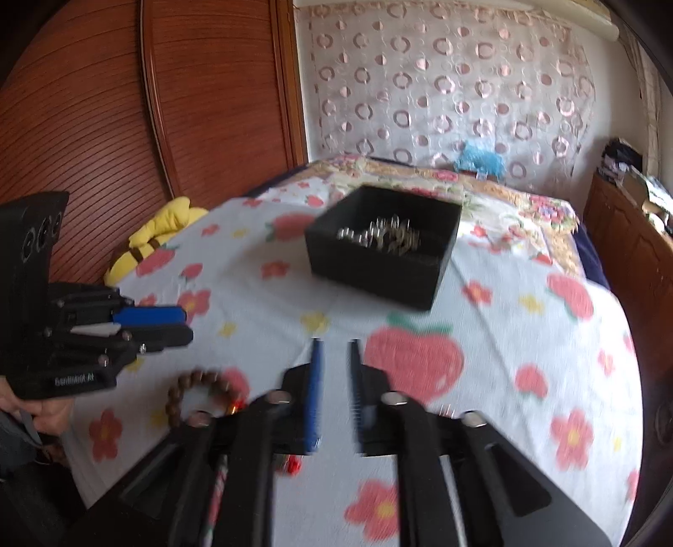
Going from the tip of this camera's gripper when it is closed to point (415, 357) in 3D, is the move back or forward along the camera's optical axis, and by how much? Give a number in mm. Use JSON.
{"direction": "forward", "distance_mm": 61}

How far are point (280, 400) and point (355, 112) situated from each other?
7.405ft

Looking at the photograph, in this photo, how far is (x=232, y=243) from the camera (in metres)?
0.336

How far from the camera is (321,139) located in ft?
6.861

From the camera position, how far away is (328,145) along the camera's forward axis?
210.2 centimetres

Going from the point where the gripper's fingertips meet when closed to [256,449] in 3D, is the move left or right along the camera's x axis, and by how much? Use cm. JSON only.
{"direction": "left", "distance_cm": 2.1}

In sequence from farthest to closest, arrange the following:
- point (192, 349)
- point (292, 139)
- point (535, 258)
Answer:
point (292, 139) > point (535, 258) > point (192, 349)

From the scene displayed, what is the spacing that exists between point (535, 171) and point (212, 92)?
6.783 feet

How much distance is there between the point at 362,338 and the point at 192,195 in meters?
0.936

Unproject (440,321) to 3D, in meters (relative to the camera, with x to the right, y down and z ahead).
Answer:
(0.091, 0.033, 0.213)

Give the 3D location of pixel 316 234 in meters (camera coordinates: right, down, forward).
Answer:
(-0.018, -0.043, 0.229)

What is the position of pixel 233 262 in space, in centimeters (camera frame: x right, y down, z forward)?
(-12.5, -2.6, 30.1)

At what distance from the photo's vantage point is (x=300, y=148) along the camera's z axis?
7.053 feet

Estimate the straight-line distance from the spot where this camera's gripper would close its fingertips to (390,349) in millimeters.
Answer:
82

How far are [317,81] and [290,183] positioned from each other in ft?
4.711

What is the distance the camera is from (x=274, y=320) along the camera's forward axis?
229 mm

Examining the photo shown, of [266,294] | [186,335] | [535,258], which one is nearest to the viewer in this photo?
[186,335]

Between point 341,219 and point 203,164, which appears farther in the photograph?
point 203,164

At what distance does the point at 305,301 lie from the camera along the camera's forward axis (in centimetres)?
24.5

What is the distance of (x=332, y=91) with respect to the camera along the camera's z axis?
5.690 feet

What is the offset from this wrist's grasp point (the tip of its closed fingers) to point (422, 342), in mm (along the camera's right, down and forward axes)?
(70, 12, 70)

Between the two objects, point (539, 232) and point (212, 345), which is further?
point (539, 232)

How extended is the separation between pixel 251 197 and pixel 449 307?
97.3 centimetres

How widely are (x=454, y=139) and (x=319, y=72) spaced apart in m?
1.252

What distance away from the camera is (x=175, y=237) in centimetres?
37.8

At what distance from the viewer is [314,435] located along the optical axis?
68mm

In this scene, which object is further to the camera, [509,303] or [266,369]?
[509,303]
